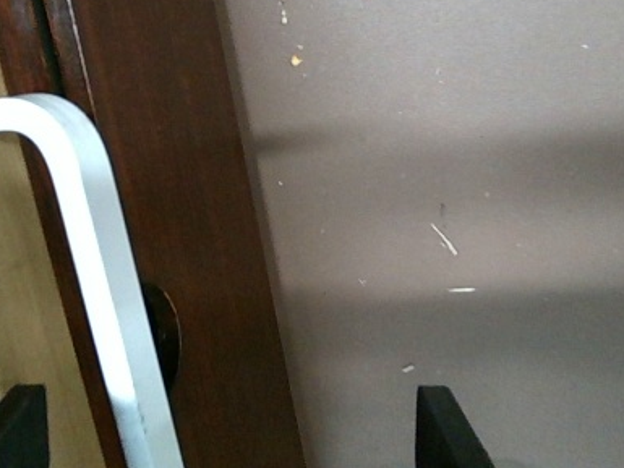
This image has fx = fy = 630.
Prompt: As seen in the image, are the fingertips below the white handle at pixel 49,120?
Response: Yes.

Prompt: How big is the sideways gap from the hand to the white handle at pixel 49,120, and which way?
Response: Maybe 38 millimeters left.

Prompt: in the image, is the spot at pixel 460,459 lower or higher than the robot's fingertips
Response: The spot at pixel 460,459 is lower in the image.

